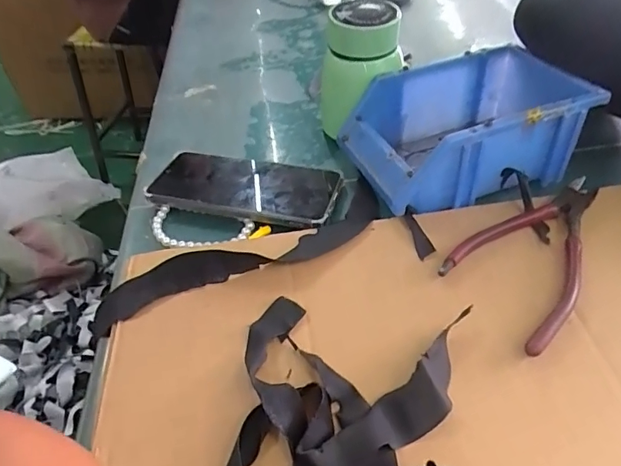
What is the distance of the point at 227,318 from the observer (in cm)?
31.6

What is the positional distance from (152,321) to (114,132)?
2.066m

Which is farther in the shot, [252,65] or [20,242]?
[20,242]

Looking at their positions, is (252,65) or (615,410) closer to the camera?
(615,410)

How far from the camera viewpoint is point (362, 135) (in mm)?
425

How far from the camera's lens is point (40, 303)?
1.169 m

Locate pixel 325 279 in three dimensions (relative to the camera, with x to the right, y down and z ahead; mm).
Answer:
(11, 33, 333)

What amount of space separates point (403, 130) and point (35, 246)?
1.100 metres

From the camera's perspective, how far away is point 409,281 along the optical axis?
0.327 meters

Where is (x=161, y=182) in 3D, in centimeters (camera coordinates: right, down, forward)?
(-13.8, -4.6, 43.2)

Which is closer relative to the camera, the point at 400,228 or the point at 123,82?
the point at 400,228

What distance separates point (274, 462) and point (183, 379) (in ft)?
0.262

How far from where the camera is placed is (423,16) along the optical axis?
81.2cm

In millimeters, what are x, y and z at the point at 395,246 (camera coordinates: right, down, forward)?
(62, 10, 349)

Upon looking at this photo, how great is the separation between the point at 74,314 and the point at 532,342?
3.785 feet

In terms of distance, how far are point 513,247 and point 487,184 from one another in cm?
6.5

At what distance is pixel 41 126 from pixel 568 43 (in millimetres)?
2320

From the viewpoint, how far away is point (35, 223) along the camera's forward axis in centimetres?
122.6

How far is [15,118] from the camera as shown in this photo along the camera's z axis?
2.260 m

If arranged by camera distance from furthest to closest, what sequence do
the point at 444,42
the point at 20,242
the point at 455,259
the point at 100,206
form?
the point at 100,206 → the point at 20,242 → the point at 444,42 → the point at 455,259

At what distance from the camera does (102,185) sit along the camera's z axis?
1608mm

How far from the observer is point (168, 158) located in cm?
48.2

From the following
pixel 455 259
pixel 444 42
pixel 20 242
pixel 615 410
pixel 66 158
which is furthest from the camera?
pixel 66 158
